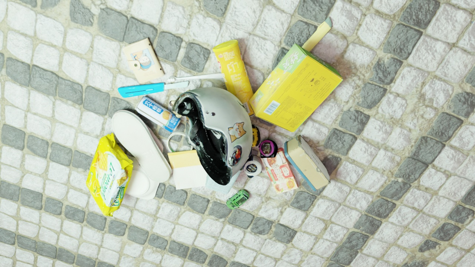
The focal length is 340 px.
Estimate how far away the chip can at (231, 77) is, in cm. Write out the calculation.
Edges: (227, 41), (250, 115)
True span across the view ≈ 21.9 cm
Apparent span = √((250 - 227)² + (115 - 41)²) = 77 px
Depth = focal length · true span / apparent span = 340 · 21.9 / 77 = 96.7 cm
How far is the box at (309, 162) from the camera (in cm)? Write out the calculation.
Edges: (289, 140), (324, 186)
True span across the view ≈ 17.8 cm
Apparent span = √((324 - 289)² + (186 - 140)²) = 58 px
Depth = focal length · true span / apparent span = 340 · 17.8 / 58 = 104.3 cm
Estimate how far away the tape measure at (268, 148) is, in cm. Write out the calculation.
Edges: (258, 147), (277, 147)
True span across the view ≈ 6.0 cm
Apparent span = 277 - 258 = 19 px
Depth = focal length · true span / apparent span = 340 · 6.0 / 19 = 107.4 cm
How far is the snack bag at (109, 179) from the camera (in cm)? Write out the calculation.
Edges: (111, 133), (109, 216)
True span across the view ≈ 27.0 cm
Apparent span = √((111 - 109)² + (216 - 133)²) = 83 px
Depth = focal length · true span / apparent span = 340 · 27.0 / 83 = 110.6 cm
